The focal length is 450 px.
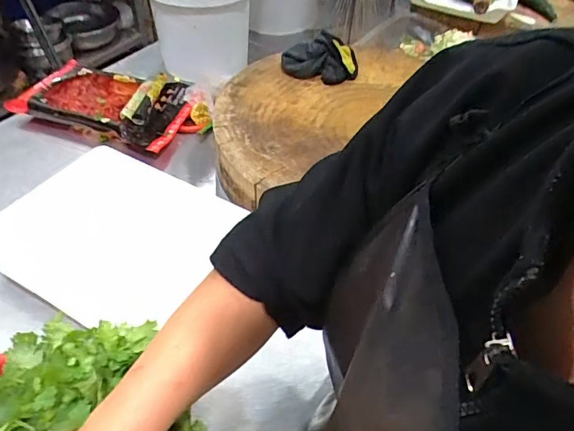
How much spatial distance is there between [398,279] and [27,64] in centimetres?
210.9

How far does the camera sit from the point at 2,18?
1.72 meters

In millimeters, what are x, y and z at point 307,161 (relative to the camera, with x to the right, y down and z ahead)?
(29, -74, 616)

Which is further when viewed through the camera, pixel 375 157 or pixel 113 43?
pixel 113 43

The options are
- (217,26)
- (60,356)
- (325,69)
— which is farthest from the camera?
(217,26)

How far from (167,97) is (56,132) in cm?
20.5

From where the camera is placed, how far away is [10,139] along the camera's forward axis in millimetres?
779

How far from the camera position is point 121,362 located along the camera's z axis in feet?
1.25

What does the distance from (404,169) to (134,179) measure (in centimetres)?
47.3

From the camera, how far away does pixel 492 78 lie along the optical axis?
23.4 centimetres

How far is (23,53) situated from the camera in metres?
1.82

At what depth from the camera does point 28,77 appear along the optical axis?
6.271ft

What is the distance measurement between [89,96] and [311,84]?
0.44 meters

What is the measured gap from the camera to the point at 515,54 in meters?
0.23

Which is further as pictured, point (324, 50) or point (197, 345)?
point (324, 50)

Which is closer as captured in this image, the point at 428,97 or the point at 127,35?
the point at 428,97

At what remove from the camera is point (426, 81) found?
265 mm

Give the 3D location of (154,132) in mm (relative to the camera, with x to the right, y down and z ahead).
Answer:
(-239, -150, 812)

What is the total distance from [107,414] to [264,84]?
57.2cm

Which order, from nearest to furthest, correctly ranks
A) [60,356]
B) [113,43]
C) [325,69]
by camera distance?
[60,356] → [325,69] → [113,43]

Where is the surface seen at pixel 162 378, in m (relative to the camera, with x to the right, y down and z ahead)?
(-0.089, 0.117, 0.321)

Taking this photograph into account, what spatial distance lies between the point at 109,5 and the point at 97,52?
289 millimetres

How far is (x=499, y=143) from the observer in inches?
8.32
